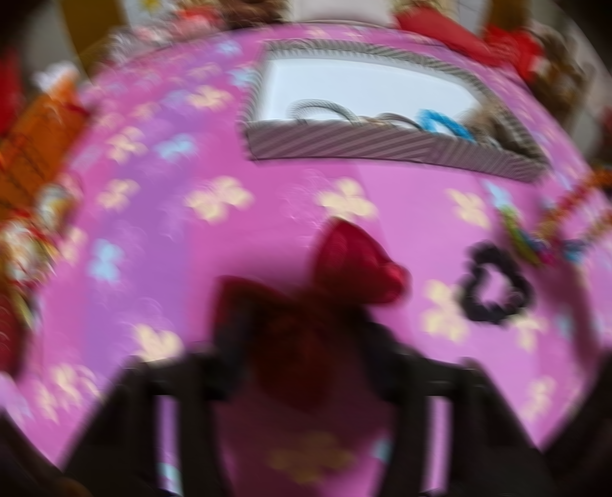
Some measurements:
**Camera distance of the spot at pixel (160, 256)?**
0.141 metres.

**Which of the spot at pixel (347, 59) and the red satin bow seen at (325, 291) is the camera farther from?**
The spot at pixel (347, 59).

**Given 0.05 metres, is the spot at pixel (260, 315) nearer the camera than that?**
No.

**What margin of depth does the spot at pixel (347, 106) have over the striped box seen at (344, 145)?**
0.047 metres.

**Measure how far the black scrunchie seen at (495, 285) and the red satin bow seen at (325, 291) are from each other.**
0.131 metres.

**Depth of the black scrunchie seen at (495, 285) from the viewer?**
0.129 metres.

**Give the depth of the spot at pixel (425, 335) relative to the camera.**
0.119 metres.

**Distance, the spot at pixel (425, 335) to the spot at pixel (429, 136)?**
0.136 metres.

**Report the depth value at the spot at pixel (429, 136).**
0.140 metres.

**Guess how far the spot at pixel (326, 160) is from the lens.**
0.173 metres.

